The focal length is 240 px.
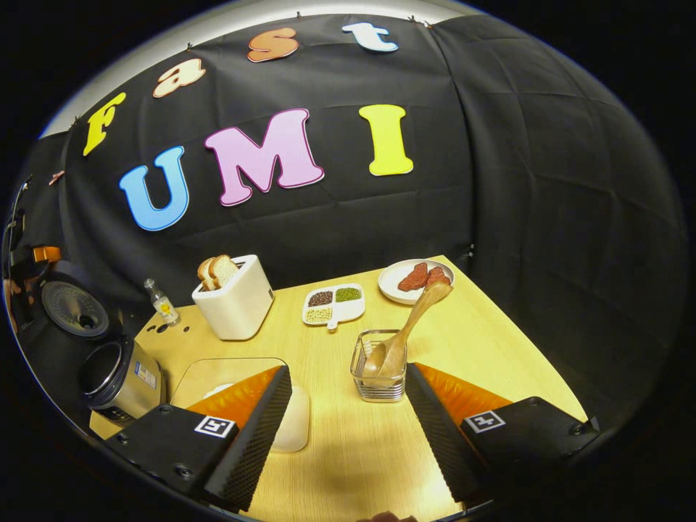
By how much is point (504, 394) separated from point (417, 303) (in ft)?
0.76

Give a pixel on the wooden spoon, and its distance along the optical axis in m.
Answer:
(409, 322), 0.295 m

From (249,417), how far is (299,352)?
399 mm

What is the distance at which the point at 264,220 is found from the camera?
72.1 centimetres

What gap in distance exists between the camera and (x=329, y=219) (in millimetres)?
764

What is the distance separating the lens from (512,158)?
24.30 inches

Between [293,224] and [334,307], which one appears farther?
[293,224]

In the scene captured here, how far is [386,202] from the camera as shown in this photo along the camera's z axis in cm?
77.8

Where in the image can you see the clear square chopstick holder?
(378,370)

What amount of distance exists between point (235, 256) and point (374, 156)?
0.62m

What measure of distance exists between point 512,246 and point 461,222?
9.56 inches

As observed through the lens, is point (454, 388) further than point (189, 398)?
No

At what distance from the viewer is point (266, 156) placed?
0.64 metres

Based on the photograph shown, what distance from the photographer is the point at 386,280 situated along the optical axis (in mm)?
625

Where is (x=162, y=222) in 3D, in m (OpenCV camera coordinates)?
(-0.679, -0.168, 0.636)

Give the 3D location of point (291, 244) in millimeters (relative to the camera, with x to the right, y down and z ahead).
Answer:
(-192, -63, 770)

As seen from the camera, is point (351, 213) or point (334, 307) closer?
point (334, 307)

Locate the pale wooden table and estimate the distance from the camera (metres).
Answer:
[496, 341], 0.344 metres

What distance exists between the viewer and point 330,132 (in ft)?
2.13

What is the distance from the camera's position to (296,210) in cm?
73.1
